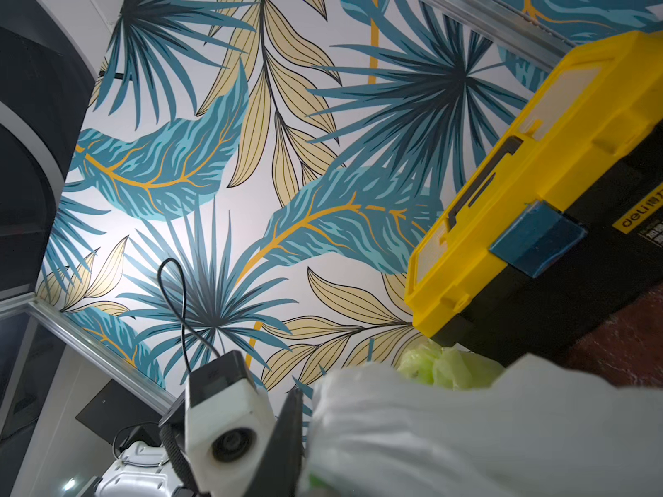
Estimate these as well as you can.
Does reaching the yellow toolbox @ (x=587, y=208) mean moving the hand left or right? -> right
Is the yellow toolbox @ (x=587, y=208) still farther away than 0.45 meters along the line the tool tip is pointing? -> no
